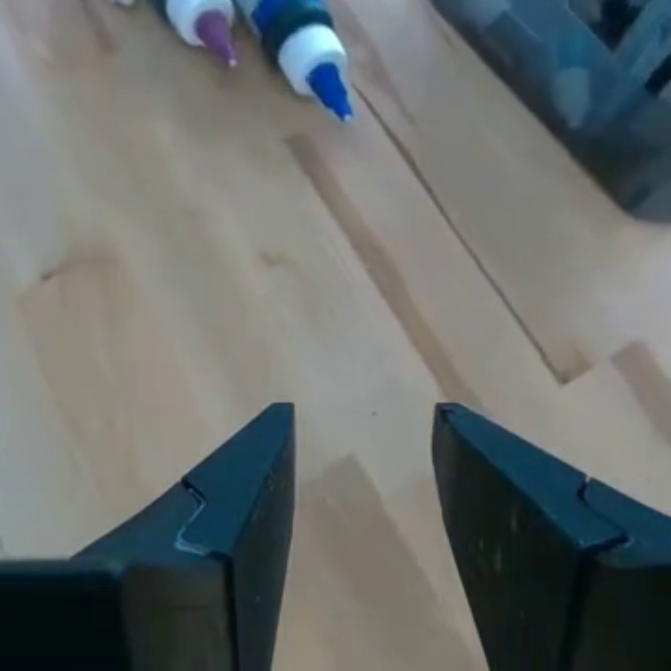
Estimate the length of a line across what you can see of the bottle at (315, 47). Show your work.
Physical size ≈ 2.8 cm
Endpoints: (280, 68), (337, 35)
Apparent size = √((337 − 280)² + (68 − 35)²) = 66 px
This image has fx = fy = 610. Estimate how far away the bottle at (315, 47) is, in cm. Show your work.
Depth = focal length × physical size ÷ apparent size = 610 × 2.8 ÷ 66 = 25.9 cm
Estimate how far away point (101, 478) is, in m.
0.229
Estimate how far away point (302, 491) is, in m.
0.232
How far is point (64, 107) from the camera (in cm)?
27.8
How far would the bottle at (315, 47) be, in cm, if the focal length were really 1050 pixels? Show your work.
Depth = focal length × physical size ÷ apparent size = 1050 × 2.8 ÷ 66 = 44.5 cm
